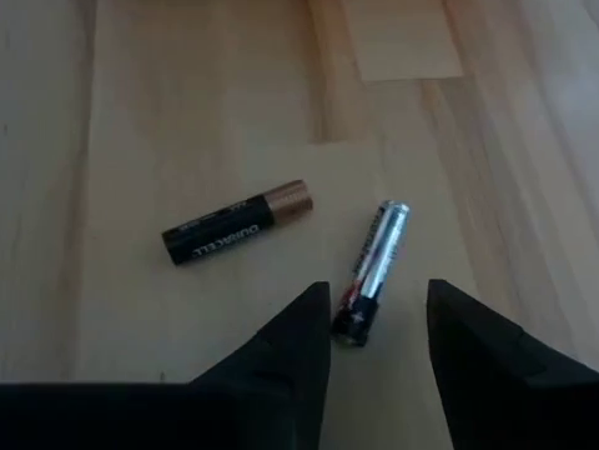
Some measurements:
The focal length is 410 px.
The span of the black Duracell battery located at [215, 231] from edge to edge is 1.0 centimeters.
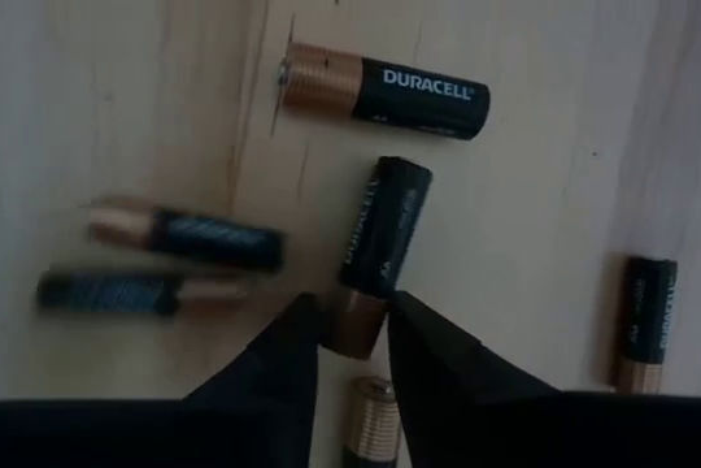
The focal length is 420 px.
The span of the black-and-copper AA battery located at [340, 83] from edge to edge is 1.2 centimeters.
